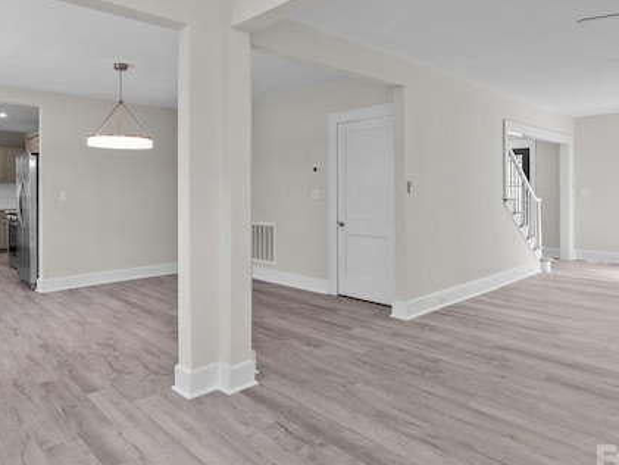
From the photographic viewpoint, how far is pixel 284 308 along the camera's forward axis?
4751 mm

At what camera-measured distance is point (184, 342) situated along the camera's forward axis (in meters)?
2.76

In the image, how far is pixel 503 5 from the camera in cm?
309

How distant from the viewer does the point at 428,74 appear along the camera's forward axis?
15.1 feet

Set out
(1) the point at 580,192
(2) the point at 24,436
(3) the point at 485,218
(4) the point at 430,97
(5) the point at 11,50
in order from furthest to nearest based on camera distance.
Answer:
1. (1) the point at 580,192
2. (3) the point at 485,218
3. (4) the point at 430,97
4. (5) the point at 11,50
5. (2) the point at 24,436

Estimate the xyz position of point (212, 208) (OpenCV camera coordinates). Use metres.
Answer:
(-0.63, -0.16, 2.79)

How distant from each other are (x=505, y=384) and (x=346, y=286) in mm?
2440

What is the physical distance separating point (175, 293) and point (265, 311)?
4.54 ft

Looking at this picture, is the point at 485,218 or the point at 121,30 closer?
the point at 121,30

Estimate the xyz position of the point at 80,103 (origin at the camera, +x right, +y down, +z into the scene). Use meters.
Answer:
(-3.02, -1.69, 5.55)

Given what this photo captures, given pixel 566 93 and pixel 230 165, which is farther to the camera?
pixel 566 93

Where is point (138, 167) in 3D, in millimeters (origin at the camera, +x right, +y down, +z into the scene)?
(-2513, -964, 6293)

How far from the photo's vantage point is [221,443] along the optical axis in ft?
7.24

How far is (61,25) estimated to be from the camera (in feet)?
10.3

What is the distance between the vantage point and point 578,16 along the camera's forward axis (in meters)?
3.36

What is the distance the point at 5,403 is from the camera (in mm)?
2527

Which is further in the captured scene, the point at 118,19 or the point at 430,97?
the point at 430,97

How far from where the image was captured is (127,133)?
20.1 ft

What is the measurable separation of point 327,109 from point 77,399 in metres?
3.98

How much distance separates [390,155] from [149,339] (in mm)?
3009

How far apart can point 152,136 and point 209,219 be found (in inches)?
165

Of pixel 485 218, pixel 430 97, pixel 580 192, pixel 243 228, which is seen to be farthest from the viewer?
pixel 580 192

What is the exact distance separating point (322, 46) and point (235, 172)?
1.36 metres
